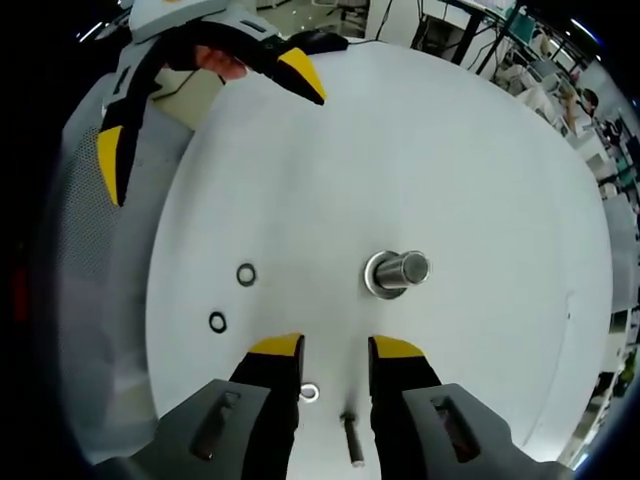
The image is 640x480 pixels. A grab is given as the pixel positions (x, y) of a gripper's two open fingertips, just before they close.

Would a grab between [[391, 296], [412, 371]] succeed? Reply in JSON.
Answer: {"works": false, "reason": "finger_hits_object"}

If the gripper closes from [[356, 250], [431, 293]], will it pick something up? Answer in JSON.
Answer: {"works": true}

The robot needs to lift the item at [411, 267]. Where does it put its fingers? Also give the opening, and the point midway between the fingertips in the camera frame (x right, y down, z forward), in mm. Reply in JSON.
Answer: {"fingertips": [[385, 243], [401, 303]], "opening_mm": 41, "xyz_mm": [42, 18, 130]}

